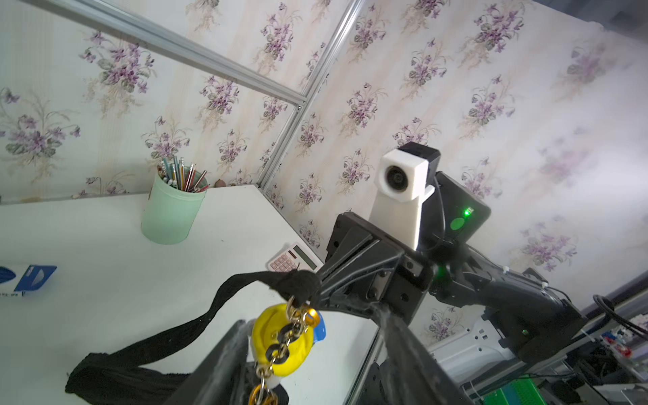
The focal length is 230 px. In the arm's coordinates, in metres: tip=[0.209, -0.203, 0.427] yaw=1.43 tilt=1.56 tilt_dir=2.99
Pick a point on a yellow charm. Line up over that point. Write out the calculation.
Yellow charm: at (299, 352)
Where the gripper would land: below the image
Offset right in the image ≈ 0.020 m
Offset up in the image ≈ 0.022 m
Image right, in the arm's axes = (cos(yaw), sin(yaw)) = (cos(1.43), sin(1.43)) = (0.140, 0.990)
Image up, in the arm's axes = (-sin(yaw), cos(yaw)) = (-0.990, 0.140)
Move = offset right * image right + offset up * image up = 0.020 * (0.140, 0.990) + 0.022 * (-0.990, 0.140) = (-0.019, 0.023) m
New position = tip + move = (0.209, -0.203) + (-0.019, 0.023) = (0.190, -0.180) m
Distance to move = sqrt((-0.019)^2 + 0.023^2) = 0.030 m
Lined up already (within 0.02 m)? 0.030 >= 0.02, so no
